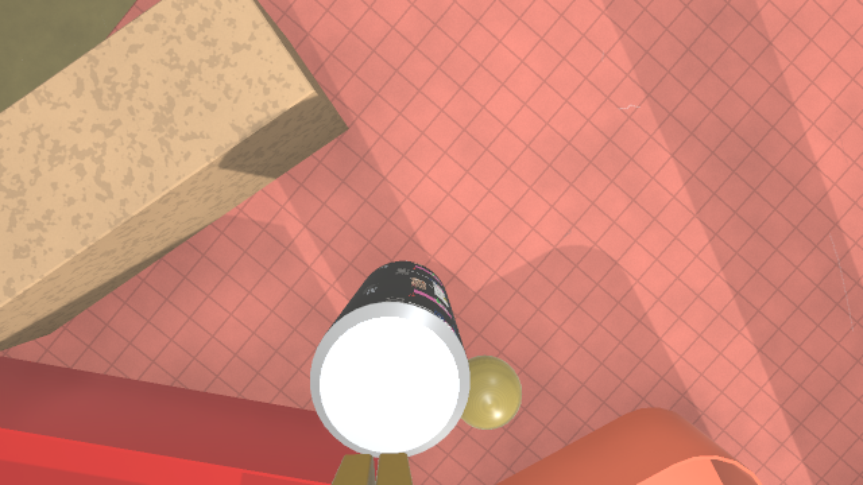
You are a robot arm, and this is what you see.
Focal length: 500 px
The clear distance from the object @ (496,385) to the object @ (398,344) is 0.02 m.
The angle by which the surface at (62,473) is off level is 0°.
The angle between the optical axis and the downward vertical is 4°.
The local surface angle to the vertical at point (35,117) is 90°.
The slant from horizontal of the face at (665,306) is 0°.
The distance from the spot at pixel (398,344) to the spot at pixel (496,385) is 0.12 m.
